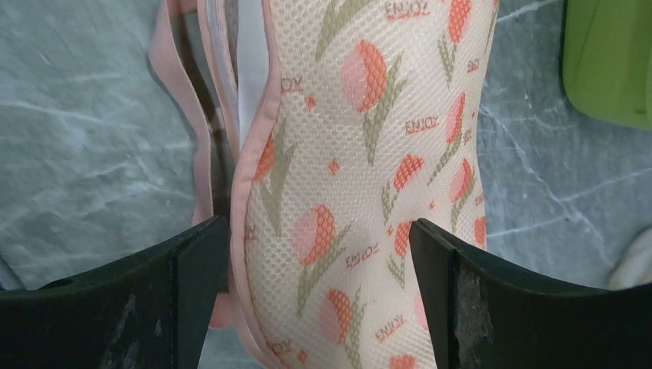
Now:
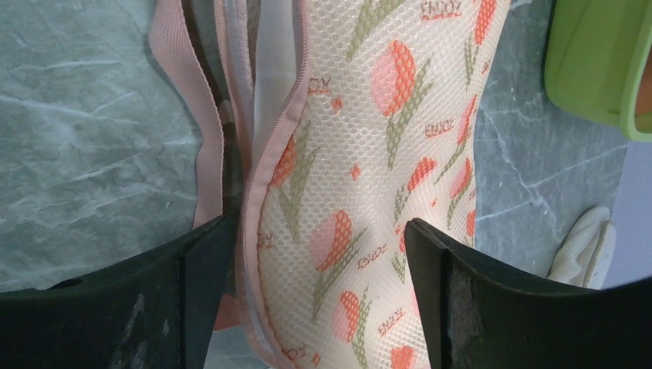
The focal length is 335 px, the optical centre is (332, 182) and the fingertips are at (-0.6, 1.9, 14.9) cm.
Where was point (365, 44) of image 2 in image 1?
[332, 44]
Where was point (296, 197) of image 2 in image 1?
[276, 191]
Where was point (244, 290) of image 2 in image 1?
[233, 283]
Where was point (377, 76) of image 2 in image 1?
[347, 74]
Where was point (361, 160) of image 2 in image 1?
[339, 155]
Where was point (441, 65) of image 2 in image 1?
[414, 62]
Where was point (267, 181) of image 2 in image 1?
[251, 177]
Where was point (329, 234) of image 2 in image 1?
[311, 229]
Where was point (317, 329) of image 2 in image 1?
[302, 325]
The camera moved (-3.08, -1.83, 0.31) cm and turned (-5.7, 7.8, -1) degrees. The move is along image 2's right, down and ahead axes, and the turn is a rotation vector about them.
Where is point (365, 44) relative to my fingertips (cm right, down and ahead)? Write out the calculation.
Match in image 1: (332, 44)
Lens distortion: small
Without the rotation = (332, 44) rotated by (5.7, -7.8, 1) degrees = (288, 1)
Disparity in x = 288 − 365 = -77 px
Pixels from centre = 288 − 332 = -44 px
Depth = (focal length × move right − pixels from centre × move ahead) / disparity = (335 × (-3.08) − (-44) × 0.31) / (-77) = (-1031.8 − (-13.64)) / (-77) = -1018.16 / (-77) = 13.2 cm
Right of the camera = (x − centre x) × depth / focal length = (365 − 332) × 13.2 / 335 = 1.3 cm
Down from the camera = (y − centre y) × depth / focal length = (44 − 182) × 13.2 / 335 = -5.4 cm
Offset = (right, down, depth) − fingertips = (1.3, -5.4, 13.2) − (-0.6, 1.9, 14.9) = (1.9, -7.3, -1.7) cm
Is that point where the fingertips would close? no
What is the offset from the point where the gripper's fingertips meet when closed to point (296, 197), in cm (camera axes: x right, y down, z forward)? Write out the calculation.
Match in image 1: (276, 191)
Lens distortion: small
Without the rotation = (276, 191) rotated by (5.7, -7.8, 1) degrees = (228, 156)
Disparity in x = 228 − 296 = -68 px
Pixels from centre = 228 − 332 = -104 px
Depth = (focal length × move right − pixels from centre × move ahead) / disparity = (335 × (-3.08) − (-104) × 0.31) / (-68) = (-1031.8 − (-32.24)) / (-68) = -999.56 / (-68) = 14.7 cm
Right of the camera = (x − centre x) × depth / focal length = (296 − 332) × 14.7 / 335 = -1.6 cm
Down from the camera = (y − centre y) × depth / focal length = (197 − 182) × 14.7 / 335 = 0.7 cm
Offset = (right, down, depth) − fingertips = (-1.6, 0.7, 14.7) − (-0.6, 1.9, 14.9) = (-1.0, -1.2, -0.2) cm
Is that point where the fingertips would close? maybe
